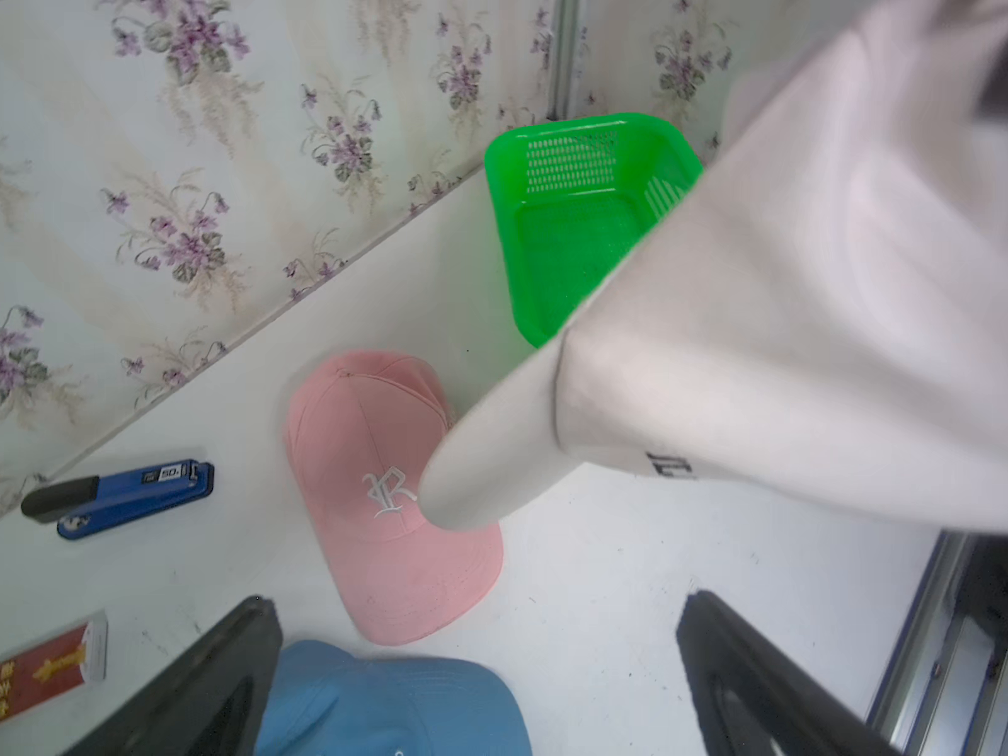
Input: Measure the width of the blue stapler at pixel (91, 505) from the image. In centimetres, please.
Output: ~5.3cm
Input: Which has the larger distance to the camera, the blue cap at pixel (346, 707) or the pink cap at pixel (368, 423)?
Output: The pink cap
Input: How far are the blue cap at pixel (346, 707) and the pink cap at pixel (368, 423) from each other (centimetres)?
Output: ~18.9cm
